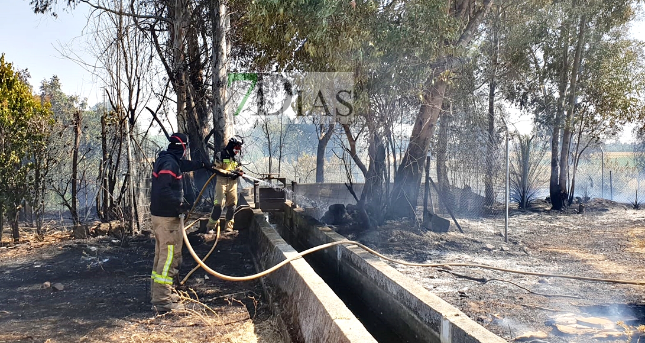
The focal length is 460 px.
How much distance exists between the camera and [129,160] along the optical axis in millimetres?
9141

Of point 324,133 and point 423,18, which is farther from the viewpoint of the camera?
point 324,133

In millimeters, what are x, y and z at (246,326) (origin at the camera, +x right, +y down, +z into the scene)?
(-825, 1673, 4946)

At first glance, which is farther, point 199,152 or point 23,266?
point 199,152

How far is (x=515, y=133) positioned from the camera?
45.2 feet

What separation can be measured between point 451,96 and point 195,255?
8436 mm

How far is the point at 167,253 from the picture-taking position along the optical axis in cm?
544

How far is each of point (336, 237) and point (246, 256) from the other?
1779mm

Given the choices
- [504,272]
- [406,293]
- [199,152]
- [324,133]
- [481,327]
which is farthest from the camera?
[324,133]

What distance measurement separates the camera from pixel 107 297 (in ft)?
19.0

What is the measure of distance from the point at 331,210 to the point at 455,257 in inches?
127

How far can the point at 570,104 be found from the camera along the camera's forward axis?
15.2 m

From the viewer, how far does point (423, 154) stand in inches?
414

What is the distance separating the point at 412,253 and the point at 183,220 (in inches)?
170

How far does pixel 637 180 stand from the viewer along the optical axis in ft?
51.2

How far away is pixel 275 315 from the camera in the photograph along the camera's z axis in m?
5.17

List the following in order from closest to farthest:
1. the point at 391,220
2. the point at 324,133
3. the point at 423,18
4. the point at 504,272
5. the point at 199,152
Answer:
the point at 504,272
the point at 423,18
the point at 391,220
the point at 199,152
the point at 324,133

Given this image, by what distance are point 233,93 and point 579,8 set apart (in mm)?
10139

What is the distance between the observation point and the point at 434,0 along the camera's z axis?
8320mm

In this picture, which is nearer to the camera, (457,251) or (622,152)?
(457,251)

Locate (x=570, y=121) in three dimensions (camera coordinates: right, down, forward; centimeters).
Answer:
(817, -165, 1508)

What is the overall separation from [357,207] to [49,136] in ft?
21.7

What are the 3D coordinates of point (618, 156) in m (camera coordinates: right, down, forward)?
(11.81, -0.60, 18.24)
